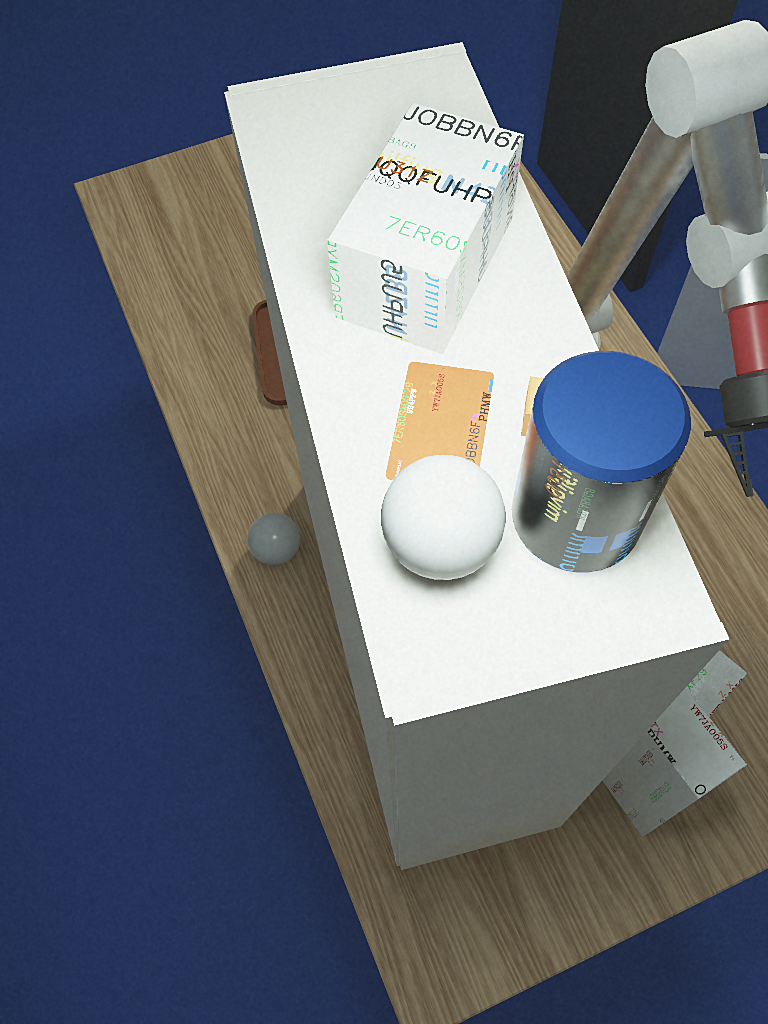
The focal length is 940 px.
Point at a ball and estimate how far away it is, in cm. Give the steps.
Pixel: (443, 517)
Edge pixels: (381, 517), (505, 517)
Apparent span = 505 - 381 = 124 px
Actual span: about 6.4 cm
Depth = focal length * actual span / apparent span = 940 * 6.4 / 124 = 48.5 cm
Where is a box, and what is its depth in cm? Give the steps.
Pixel: (424, 226)
Edge pixels: (368, 328), (474, 121)
Apparent span = sqrt((474 - 368)^2 + (328 - 121)^2) = 233 px
Actual span: about 14.4 cm
Depth = focal length * actual span / apparent span = 940 * 14.4 / 233 = 58.1 cm
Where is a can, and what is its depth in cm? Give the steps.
Pixel: (597, 458)
Edge pixels: (528, 427), (660, 493)
Apparent span = sqrt((660 - 528)^2 + (493 - 427)^2) = 148 px
Actual span: about 7.1 cm
Depth = focal length * actual span / apparent span = 940 * 7.1 / 148 = 45.1 cm
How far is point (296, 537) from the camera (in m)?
1.17
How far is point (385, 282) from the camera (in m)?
0.55
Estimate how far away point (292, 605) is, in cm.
118.0
